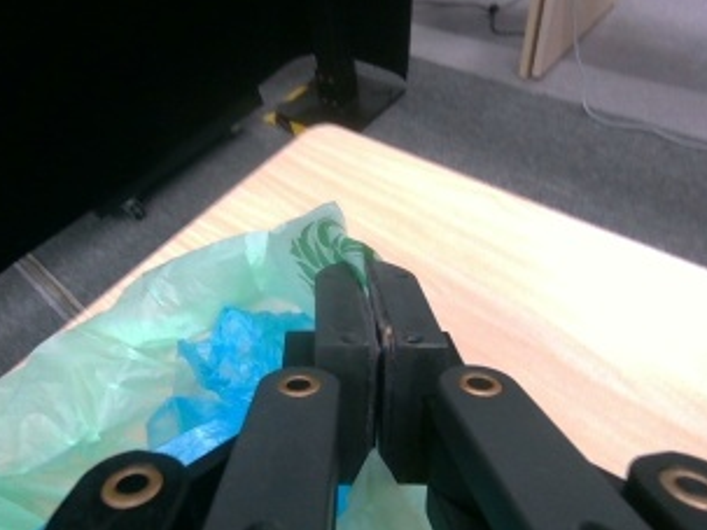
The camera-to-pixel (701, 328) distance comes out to 0.334 m.
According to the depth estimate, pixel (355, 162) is 0.470 m from the camera.
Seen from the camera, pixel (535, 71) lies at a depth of 1.589 m.
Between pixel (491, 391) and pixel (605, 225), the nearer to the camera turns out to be pixel (491, 391).
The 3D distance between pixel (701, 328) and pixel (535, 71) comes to 1.443 m.
